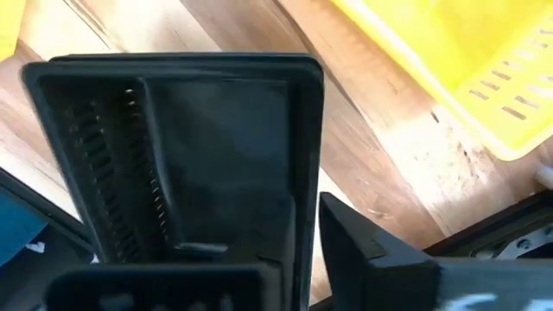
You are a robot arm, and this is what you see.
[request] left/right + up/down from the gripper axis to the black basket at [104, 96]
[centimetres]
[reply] 9.6 left / 3.6 up
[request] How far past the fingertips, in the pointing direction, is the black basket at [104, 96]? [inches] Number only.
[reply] 1.6
